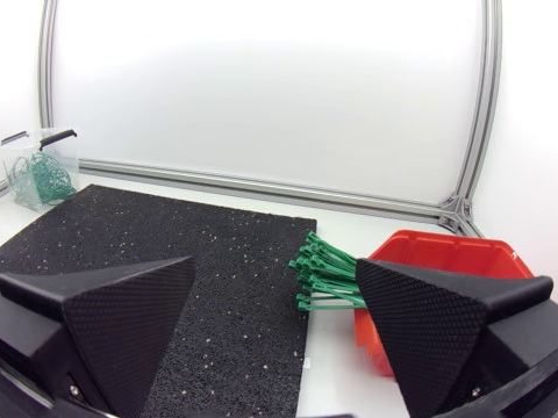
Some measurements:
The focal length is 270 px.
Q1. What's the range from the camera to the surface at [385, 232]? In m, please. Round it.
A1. About 0.53m.

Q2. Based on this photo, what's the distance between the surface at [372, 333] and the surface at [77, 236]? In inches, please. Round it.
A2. That's roughly 20in.

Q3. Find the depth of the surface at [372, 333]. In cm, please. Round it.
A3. It's roughly 23cm from the lens.

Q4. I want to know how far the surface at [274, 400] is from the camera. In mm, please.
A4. Close to 211mm.

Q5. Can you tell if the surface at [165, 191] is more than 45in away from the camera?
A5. no

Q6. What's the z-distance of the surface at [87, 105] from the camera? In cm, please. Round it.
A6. 63cm or so.

